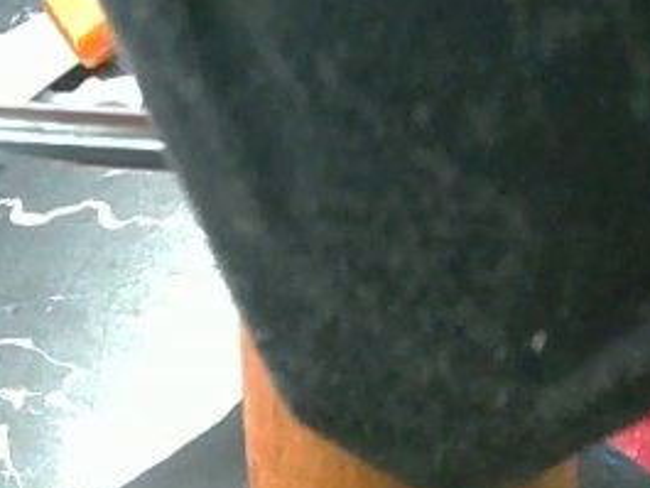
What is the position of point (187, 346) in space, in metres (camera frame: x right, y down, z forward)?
(-0.031, 0.024, 0.251)

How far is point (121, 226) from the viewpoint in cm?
26.9

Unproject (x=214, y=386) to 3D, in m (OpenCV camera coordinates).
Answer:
(-0.025, 0.032, 0.246)

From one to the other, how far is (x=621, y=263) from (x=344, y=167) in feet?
0.04

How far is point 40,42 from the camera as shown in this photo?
0.30 m

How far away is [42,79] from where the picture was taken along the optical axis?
0.29 meters

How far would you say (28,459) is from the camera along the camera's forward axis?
24.8 cm

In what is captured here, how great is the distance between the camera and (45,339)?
261mm

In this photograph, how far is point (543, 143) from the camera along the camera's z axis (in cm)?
3.7

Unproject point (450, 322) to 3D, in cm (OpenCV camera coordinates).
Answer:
(0.5, 0.3, 4.4)

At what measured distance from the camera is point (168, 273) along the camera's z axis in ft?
0.85

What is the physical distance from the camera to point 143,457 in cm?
24.2

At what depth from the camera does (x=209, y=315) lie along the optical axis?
0.830ft
